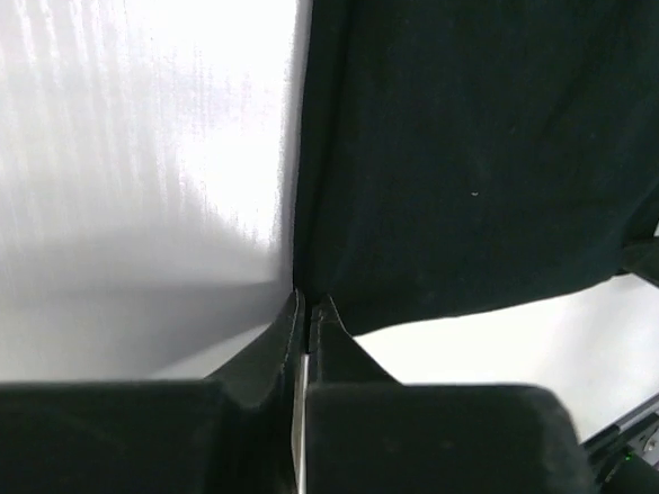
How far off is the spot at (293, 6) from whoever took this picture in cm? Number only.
11.5

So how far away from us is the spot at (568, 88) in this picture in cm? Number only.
18.2

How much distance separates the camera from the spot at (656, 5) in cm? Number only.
18.3

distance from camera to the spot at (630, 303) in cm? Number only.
32.4

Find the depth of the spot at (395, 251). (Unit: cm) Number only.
16.8

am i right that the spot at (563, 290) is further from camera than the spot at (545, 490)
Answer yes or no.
Yes.

